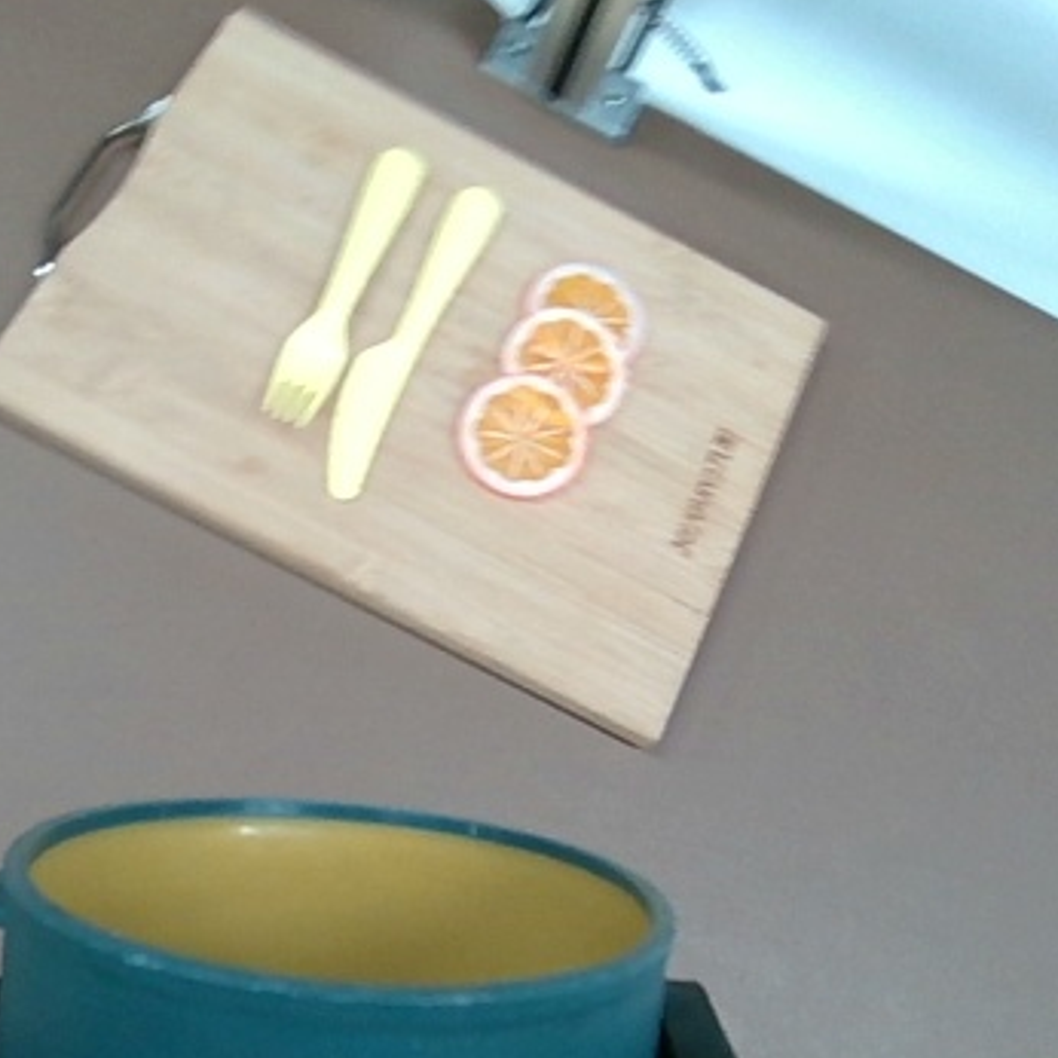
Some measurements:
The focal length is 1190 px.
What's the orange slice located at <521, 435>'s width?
Approximately 5.8 cm.
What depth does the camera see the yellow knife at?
The depth is 52.2 cm.
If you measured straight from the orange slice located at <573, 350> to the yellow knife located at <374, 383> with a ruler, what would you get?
Just about 9.4 cm.
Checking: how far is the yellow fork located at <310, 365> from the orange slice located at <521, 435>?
About 9.8 cm apart.
